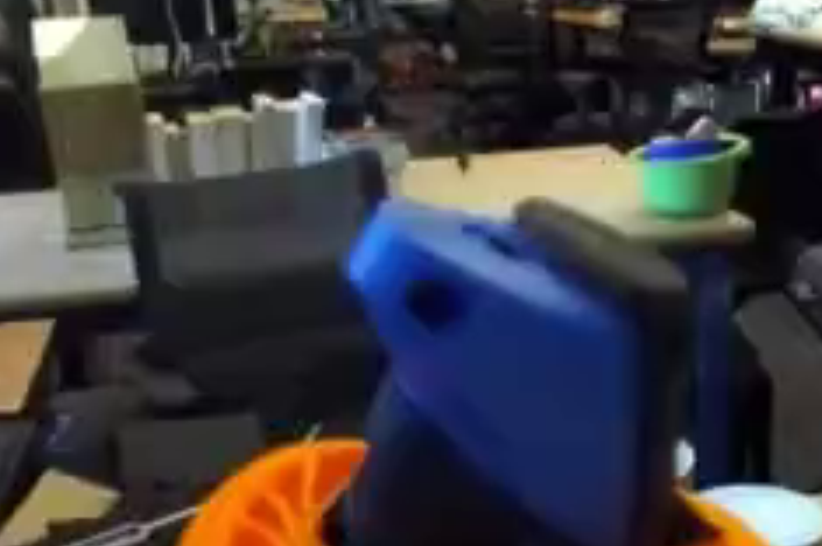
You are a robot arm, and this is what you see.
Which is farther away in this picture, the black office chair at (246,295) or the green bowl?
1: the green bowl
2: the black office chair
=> 1: the green bowl
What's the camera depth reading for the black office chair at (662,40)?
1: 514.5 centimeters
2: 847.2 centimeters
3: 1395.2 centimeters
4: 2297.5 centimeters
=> 1: 514.5 centimeters
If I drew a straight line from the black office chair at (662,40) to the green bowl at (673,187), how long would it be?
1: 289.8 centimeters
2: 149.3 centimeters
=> 1: 289.8 centimeters
